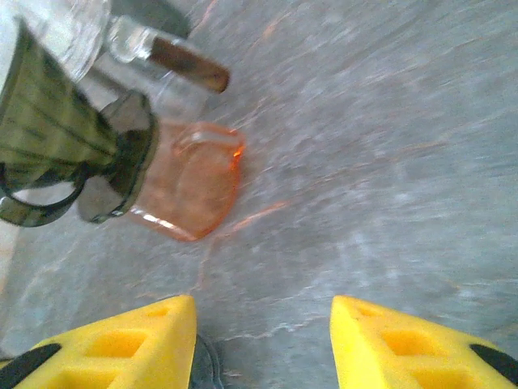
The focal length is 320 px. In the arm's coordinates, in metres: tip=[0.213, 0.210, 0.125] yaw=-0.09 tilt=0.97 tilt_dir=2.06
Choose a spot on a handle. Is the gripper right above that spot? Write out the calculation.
Handle: pixel (22, 214)
Going straight down, the gripper lands at: (388, 302)
Offset right in the image ≈ -0.106 m
Offset up in the image ≈ 0.039 m
Image right, in the arm's axes = (cos(yaw), sin(yaw)) = (cos(-0.09), sin(-0.09)) = (0.996, -0.090)
Image up, in the arm's axes = (-sin(yaw), cos(yaw)) = (0.090, 0.996)
Move = offset right · image right + offset up · image up = -0.106 · (0.996, -0.090) + 0.039 · (0.090, 0.996) = (-0.102, 0.048) m
Target = tip + move = (0.213, 0.210) + (-0.102, 0.048) = (0.111, 0.258) m
Distance to move = √((-0.102)² + 0.048²) = 0.113 m
Lined up (within 0.02 m)? 0.113 ≥ 0.02, so no
